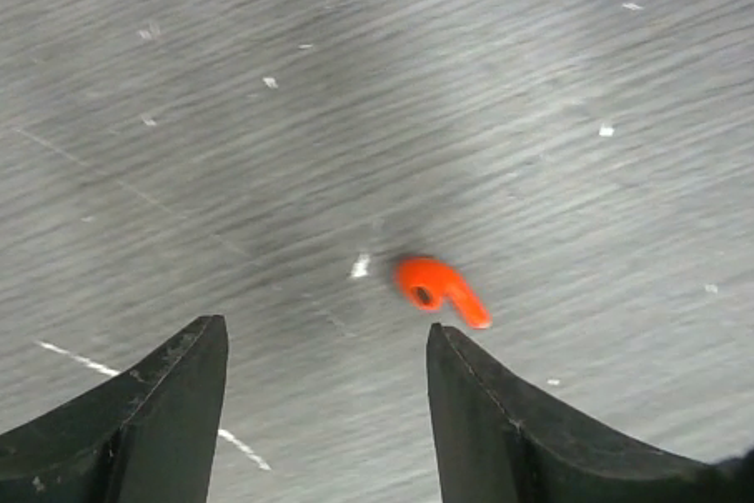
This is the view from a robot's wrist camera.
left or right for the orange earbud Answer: From what I can see, right.
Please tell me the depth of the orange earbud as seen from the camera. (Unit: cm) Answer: It's about 18.9 cm away.
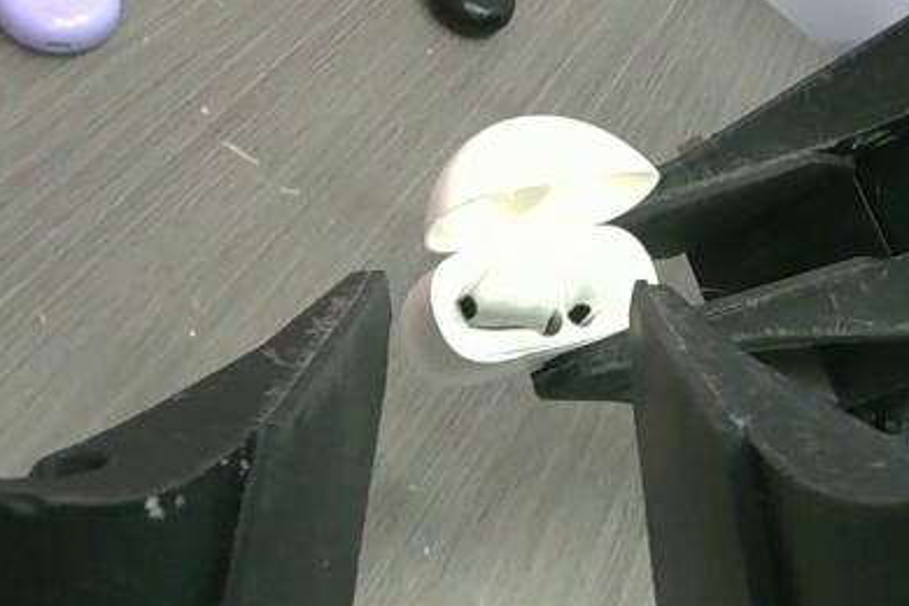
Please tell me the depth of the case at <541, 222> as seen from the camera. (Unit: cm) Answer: It's about 15.8 cm away.
